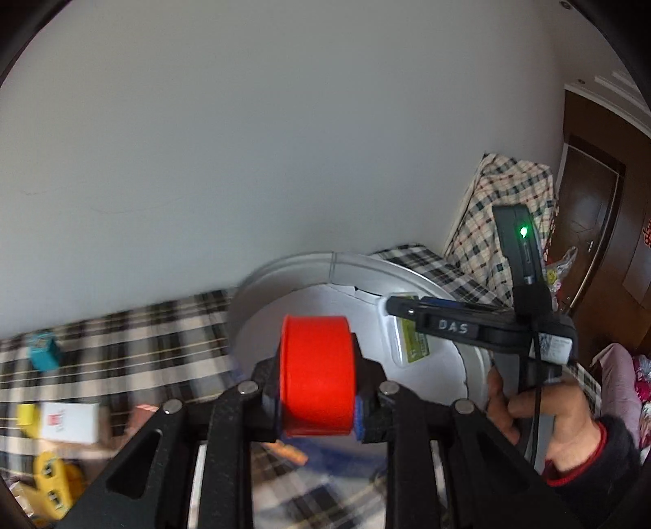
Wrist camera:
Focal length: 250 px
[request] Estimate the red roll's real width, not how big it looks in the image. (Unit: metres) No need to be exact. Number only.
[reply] 0.03
